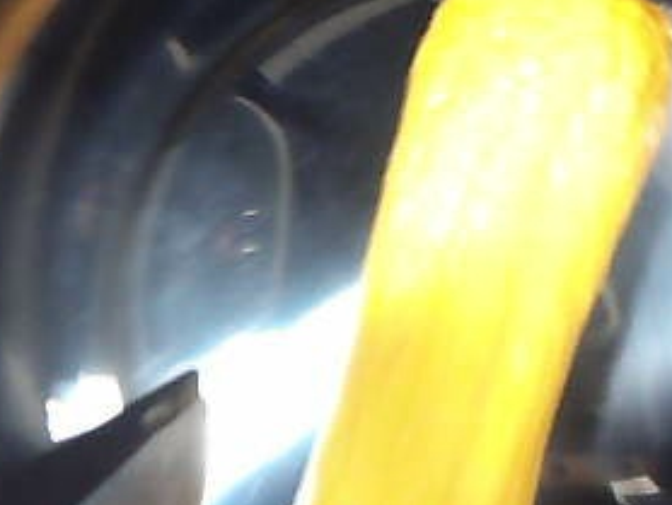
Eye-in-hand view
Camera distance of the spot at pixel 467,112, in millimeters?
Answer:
145
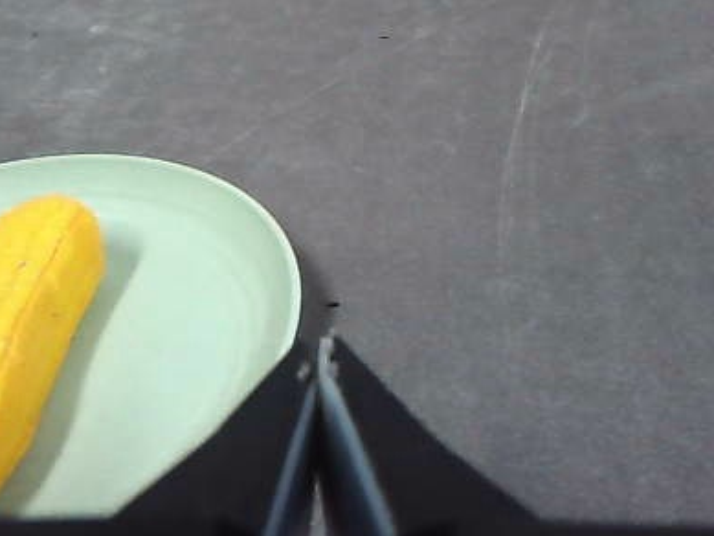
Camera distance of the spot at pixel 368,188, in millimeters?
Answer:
375
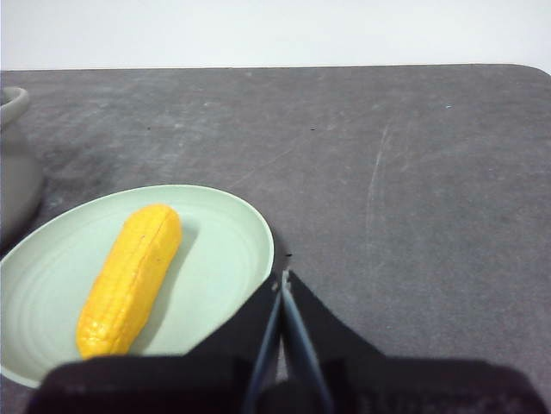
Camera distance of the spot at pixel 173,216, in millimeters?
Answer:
309
